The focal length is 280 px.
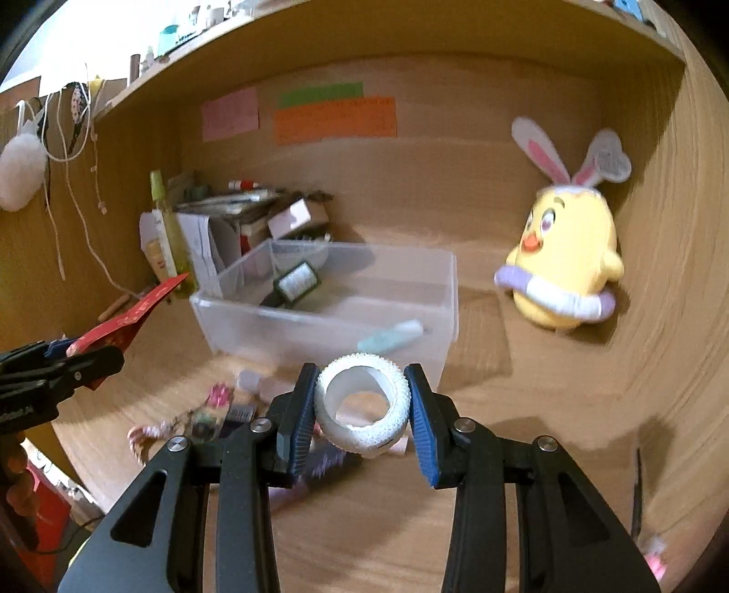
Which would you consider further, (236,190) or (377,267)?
(236,190)

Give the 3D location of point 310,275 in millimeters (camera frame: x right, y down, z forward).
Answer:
(-61, -34, 347)

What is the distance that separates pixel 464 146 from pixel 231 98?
1.378ft

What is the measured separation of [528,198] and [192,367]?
19.85 inches

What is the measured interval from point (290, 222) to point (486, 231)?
0.981ft

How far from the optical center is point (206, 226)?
13.35 inches

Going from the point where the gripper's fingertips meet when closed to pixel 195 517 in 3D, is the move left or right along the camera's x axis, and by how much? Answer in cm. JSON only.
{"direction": "left", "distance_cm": 4.4}

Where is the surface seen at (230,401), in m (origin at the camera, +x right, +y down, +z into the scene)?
(-0.124, 0.095, 0.241)

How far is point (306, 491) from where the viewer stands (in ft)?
0.517

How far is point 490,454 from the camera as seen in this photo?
0.206ft

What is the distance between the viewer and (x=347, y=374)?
0.112m

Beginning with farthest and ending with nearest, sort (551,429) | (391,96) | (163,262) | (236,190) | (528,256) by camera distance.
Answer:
(236,190) → (163,262) → (391,96) → (528,256) → (551,429)

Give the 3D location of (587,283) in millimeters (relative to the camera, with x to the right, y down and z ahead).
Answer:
(241, -20, 224)

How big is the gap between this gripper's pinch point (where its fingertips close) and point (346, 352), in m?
0.109

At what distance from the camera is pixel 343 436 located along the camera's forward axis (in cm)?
9.3

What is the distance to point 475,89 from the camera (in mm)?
282

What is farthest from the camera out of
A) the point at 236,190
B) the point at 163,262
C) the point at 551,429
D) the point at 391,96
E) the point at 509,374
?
the point at 236,190

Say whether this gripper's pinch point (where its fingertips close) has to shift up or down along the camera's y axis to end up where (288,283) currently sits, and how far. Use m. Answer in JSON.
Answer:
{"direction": "up", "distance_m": 0.060}

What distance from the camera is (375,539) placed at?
5.35 inches

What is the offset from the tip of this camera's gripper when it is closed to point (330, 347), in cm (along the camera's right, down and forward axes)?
(-2.6, 0.2, 11.0)

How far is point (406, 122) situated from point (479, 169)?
0.412 feet

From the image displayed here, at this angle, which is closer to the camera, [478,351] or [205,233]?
[478,351]

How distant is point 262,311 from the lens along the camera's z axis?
23.7 centimetres

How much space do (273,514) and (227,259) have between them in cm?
35.2

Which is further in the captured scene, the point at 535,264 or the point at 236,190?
the point at 236,190

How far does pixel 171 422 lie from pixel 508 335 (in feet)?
1.253

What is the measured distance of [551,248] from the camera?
248 millimetres
